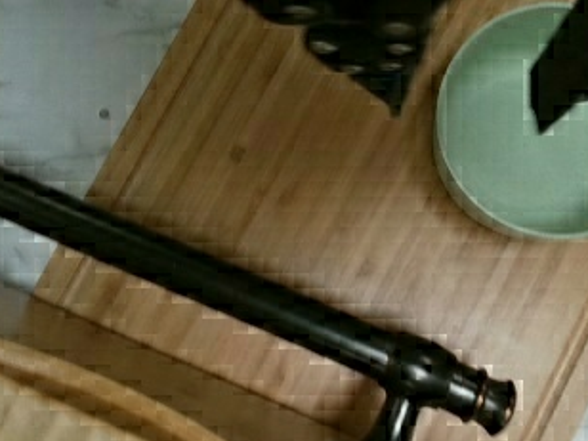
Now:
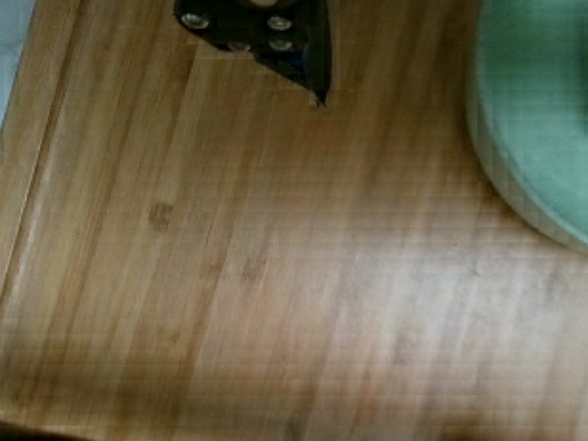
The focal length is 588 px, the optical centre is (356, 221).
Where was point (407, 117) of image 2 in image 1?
[399, 128]
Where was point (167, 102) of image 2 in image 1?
[256, 87]
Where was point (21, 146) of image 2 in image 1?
[162, 93]
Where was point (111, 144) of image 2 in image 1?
[217, 104]
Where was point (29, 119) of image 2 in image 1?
[170, 78]
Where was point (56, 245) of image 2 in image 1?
[168, 157]
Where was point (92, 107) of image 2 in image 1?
[210, 80]
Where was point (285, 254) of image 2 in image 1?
[307, 194]
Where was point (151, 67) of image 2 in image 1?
[252, 65]
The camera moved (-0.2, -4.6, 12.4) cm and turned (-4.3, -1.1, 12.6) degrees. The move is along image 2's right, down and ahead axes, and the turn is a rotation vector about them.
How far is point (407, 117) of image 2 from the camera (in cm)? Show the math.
In image 1: (399, 128)
Lens distortion: small
Without the rotation = (399, 128) rotated by (4.3, 1.1, -12.6) degrees = (384, 74)
Parallax in y = 74 − 117 = -43 px
Pixels from centre = 74 − 221 = -147 px
Depth = (focal length × move down − pixels from centre × move ahead) / parallax = (588 × (-4.6) − (-147) × 12.4) / (-43) = (-2704.8 − (-1822.8)) / (-43) = -882 / (-43) = 20.5 cm
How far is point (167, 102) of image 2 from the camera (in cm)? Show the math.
In image 1: (256, 87)
Lens distortion: small
Without the rotation = (256, 87) rotated by (4.3, 1.1, -12.6) degrees = (234, 65)
Parallax in x = 234 − 167 = 67 px
Pixels from centre = 234 − 356 = -122 px
Depth = (focal length × move right − pixels from centre × move ahead) / parallax = (588 × (-0.2) − (-122) × 12.4) / 67 = (-117.6 − (-1512.8)) / 67 = 1395.2 / 67 = 20.8 cm
